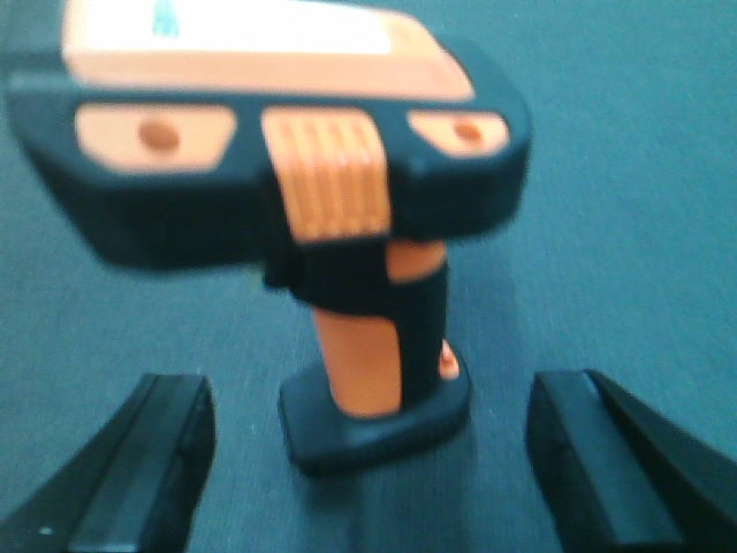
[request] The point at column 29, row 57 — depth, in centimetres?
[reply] Somewhere near 9.1 centimetres.
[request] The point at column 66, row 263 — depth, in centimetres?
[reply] Roughly 31.9 centimetres.
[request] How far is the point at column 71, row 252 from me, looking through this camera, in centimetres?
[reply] Roughly 32.4 centimetres.
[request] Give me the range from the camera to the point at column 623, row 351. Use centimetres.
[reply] I'd estimate 25.1 centimetres.
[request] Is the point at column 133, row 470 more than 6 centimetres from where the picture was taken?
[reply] Yes.
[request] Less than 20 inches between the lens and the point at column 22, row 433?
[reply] Yes.
